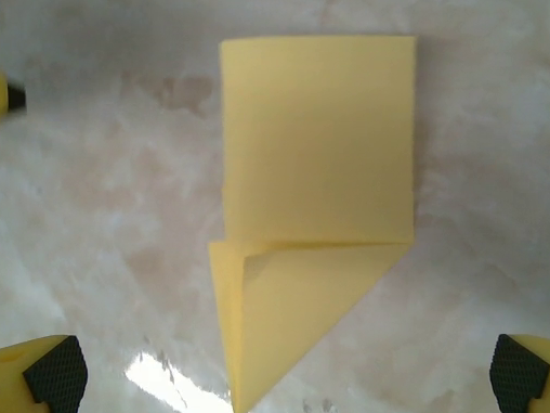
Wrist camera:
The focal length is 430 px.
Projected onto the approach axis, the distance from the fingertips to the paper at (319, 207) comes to 125 mm.
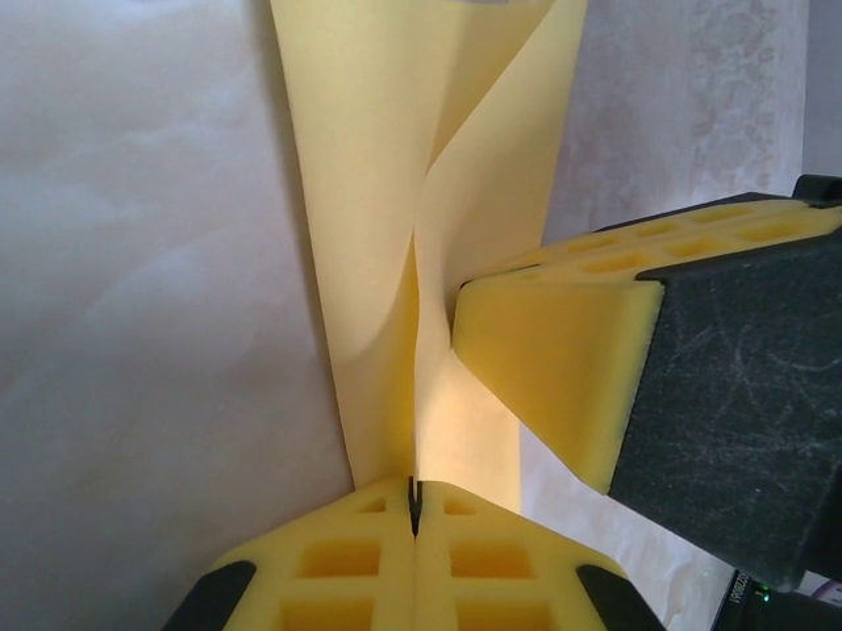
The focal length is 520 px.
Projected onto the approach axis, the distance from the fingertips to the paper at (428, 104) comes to 33 mm.
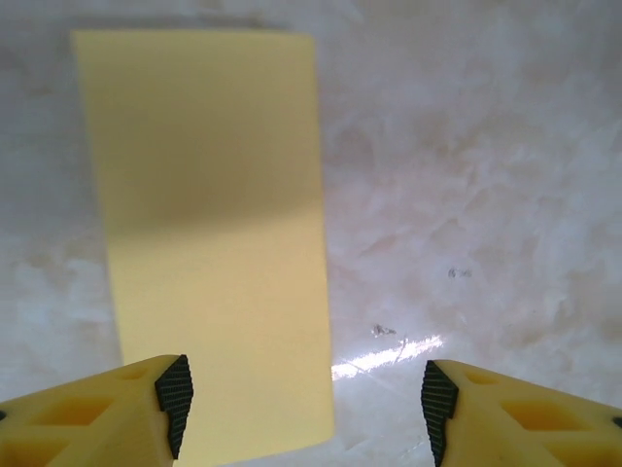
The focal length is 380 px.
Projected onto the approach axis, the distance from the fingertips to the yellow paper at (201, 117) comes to 107 mm.
